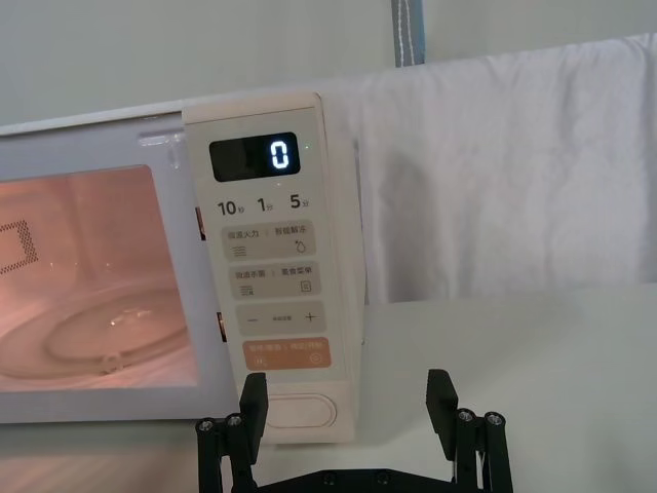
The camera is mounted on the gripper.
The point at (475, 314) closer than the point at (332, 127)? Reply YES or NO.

NO

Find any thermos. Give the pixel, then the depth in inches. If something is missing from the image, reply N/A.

N/A

